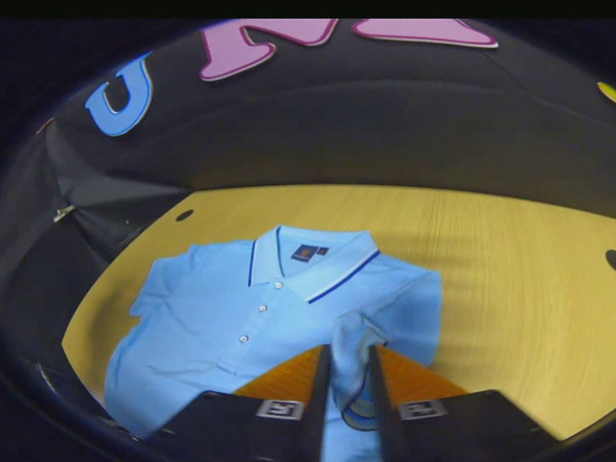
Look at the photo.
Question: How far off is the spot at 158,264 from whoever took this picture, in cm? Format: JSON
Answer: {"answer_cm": 37.7}

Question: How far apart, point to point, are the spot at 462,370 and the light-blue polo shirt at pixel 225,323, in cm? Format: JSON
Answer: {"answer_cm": 25.9}

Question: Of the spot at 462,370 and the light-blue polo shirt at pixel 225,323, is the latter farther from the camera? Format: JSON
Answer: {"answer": true}

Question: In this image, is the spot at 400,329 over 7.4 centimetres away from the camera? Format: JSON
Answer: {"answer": true}

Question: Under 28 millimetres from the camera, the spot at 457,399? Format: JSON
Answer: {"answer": false}

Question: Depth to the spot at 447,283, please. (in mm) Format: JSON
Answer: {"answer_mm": 210}

